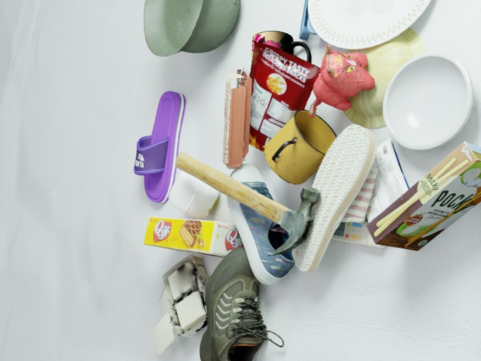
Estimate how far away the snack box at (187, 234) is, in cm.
124.9
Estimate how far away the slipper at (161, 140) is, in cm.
148.2
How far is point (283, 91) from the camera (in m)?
1.111
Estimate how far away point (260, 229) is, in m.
1.100
